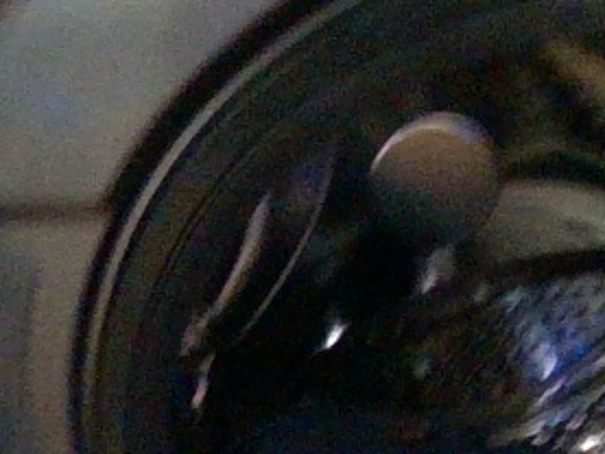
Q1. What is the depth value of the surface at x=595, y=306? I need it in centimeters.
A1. Approximately 75.5 centimeters.

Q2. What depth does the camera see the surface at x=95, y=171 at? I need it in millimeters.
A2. Roughly 272 millimeters.

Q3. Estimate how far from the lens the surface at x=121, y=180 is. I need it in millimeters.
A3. It's about 275 millimeters away.

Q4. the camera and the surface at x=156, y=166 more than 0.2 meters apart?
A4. Yep

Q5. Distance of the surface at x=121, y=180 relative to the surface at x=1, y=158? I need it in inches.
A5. Roughly 1.4 inches in a straight line.

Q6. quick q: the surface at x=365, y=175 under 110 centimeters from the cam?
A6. Yep

